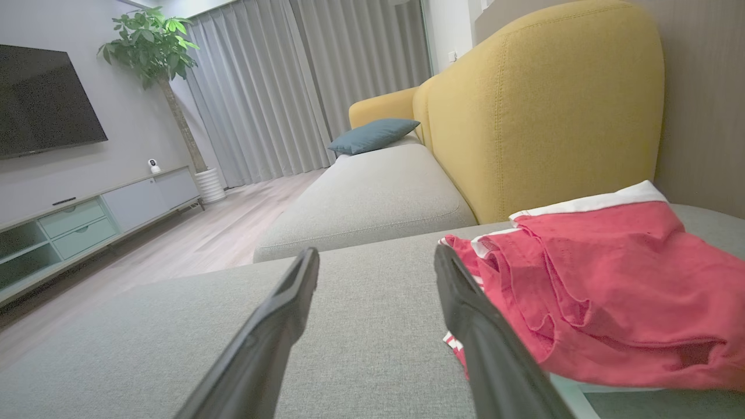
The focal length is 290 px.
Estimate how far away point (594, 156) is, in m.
0.492
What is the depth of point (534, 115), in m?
0.479
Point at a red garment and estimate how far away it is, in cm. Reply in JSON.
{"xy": [617, 294], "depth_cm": 18.2}
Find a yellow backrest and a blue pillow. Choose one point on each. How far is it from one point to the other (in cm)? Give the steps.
Yellow backrest: at (544, 105), depth ≈ 47.0 cm
Blue pillow: at (384, 131), depth ≈ 171.3 cm
Difference across the image ≈ 45.0 cm
Depth difference = 171.3 - 47.0 = 124.3 cm
Straight-line distance = √(difference across the image² + depth difference²) = √(45.0² + 124.3²) = 132.2 cm
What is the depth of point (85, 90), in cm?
229.1
